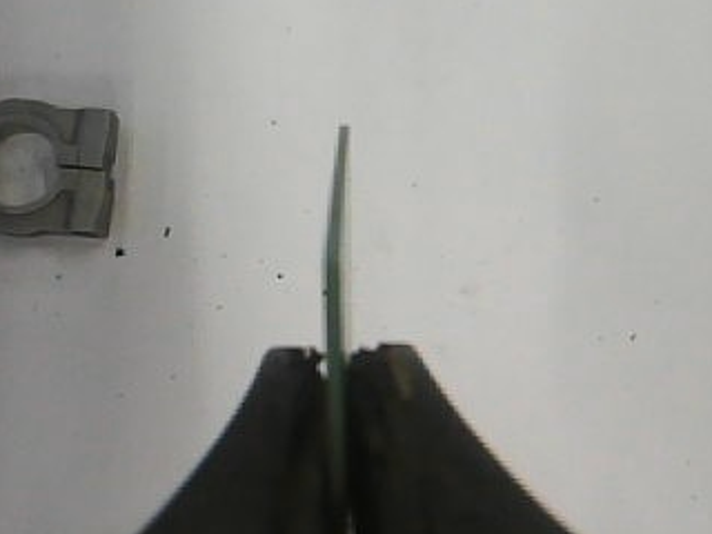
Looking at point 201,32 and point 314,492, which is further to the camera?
point 201,32

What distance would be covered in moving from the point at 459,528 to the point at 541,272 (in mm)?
248

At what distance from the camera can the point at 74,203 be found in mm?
313

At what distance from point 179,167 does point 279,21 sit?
0.056 m

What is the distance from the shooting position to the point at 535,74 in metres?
0.334

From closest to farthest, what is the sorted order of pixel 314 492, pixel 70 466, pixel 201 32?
pixel 314 492 → pixel 70 466 → pixel 201 32

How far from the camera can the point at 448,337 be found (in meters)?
0.320

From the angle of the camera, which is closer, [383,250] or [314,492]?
[314,492]

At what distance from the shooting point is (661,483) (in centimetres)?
31.3

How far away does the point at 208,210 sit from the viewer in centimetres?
32.5

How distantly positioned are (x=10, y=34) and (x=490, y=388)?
0.182 metres

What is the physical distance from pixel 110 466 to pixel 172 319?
0.144 feet

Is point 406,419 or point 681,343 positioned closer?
point 406,419

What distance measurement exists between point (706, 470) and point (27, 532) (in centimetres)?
18.9

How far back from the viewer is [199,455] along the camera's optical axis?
31.3 centimetres

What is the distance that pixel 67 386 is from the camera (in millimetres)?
316

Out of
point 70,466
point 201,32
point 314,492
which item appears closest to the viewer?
point 314,492

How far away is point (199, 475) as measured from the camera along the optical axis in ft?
0.305

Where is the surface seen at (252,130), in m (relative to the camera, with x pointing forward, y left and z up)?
(0.330, 0.032, 0.042)

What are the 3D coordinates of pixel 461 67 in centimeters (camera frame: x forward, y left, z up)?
(33.4, -3.3, 6.2)

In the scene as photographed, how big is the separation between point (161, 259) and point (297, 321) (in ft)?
0.145

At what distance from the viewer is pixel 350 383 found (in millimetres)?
114

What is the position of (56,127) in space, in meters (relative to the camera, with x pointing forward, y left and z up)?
(0.318, 0.088, 0.041)
